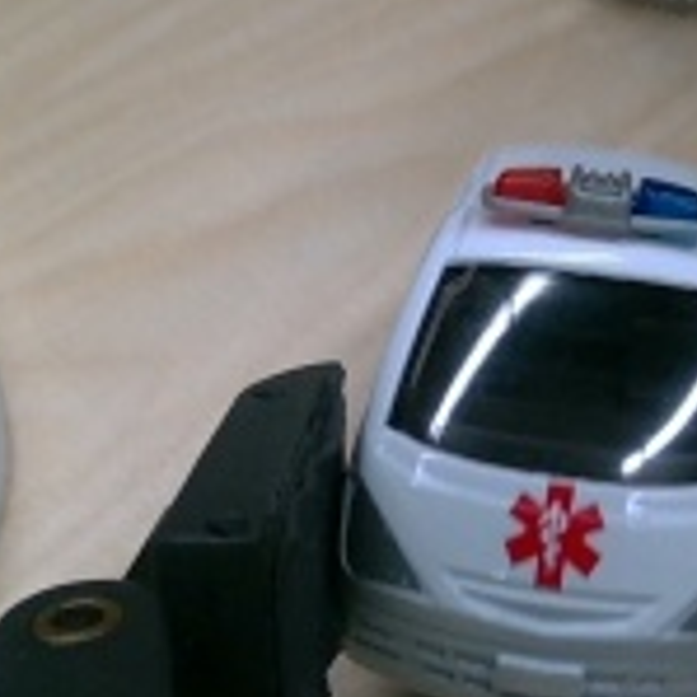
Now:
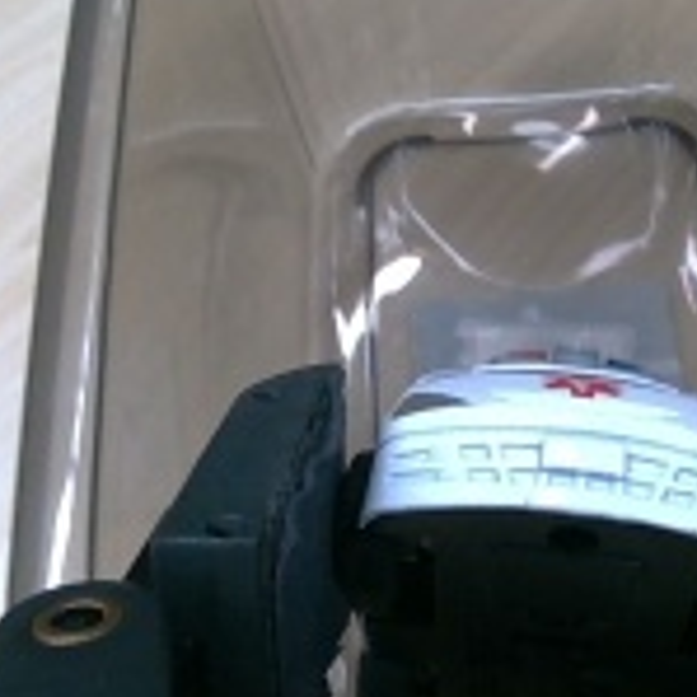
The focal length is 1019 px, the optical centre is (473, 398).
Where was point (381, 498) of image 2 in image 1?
moved
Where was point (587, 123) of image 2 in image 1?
out of view
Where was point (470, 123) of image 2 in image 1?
out of view
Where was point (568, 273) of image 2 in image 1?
out of view
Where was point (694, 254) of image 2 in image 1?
out of view
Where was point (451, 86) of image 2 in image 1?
out of view
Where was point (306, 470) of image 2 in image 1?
on the gripper
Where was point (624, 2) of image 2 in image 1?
out of view
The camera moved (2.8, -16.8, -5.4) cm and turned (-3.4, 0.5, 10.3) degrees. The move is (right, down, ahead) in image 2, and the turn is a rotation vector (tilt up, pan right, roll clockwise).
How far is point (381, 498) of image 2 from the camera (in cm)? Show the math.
Match in image 1: it moved, so can't triangulate
Estimated depth ~ 9.4 cm
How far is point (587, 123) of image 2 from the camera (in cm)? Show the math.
Match in image 1: out of view, so can't triangulate
Estimated depth ~ 31.2 cm
